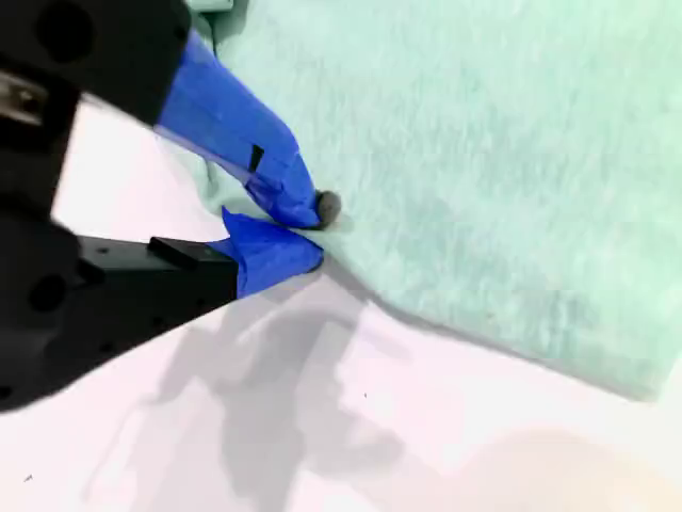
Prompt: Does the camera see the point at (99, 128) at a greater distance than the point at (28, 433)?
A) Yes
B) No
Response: A

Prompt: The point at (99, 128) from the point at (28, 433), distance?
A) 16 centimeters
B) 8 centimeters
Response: A

